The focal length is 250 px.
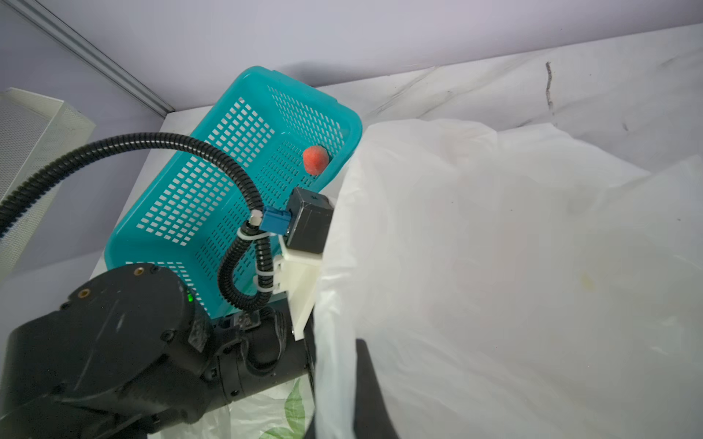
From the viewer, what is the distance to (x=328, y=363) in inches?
3.15

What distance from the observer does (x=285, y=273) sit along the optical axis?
162 millimetres

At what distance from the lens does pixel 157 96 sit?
0.65m

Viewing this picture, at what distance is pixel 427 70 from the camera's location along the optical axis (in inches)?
15.37

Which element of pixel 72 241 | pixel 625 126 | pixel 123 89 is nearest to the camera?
pixel 625 126

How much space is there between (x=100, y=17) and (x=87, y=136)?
211 mm

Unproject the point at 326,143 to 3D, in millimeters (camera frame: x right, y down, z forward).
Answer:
(-31, -95, 366)

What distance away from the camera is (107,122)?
0.58 m

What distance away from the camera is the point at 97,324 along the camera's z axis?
10.7 cm

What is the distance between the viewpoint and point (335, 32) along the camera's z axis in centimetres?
39.1

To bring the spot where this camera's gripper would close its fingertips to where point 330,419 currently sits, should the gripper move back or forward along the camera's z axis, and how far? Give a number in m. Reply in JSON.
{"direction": "back", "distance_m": 0.035}

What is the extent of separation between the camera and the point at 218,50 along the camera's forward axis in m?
0.47

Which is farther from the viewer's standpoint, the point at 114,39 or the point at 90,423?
the point at 114,39

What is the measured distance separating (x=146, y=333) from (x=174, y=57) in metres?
0.60

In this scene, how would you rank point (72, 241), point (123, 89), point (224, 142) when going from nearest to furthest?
point (224, 142)
point (72, 241)
point (123, 89)

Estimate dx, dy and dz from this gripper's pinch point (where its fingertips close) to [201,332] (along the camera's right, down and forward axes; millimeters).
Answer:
(-75, 8, 34)

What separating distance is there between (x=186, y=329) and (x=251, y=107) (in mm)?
372

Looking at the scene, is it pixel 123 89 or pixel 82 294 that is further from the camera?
pixel 123 89

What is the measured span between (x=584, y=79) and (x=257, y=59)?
1.656 feet

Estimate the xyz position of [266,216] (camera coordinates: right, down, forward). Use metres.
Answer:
(-0.049, 0.003, 0.149)

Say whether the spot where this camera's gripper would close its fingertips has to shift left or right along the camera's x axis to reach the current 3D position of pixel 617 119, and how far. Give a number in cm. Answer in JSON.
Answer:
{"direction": "right", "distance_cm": 29.7}

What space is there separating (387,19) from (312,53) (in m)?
0.14

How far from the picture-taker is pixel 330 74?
1.526ft

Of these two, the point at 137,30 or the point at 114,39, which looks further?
the point at 114,39

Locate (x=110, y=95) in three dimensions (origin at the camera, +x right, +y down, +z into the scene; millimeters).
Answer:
(-565, -260, 586)

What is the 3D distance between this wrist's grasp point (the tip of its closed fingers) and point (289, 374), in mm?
107

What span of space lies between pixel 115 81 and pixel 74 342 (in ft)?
2.43
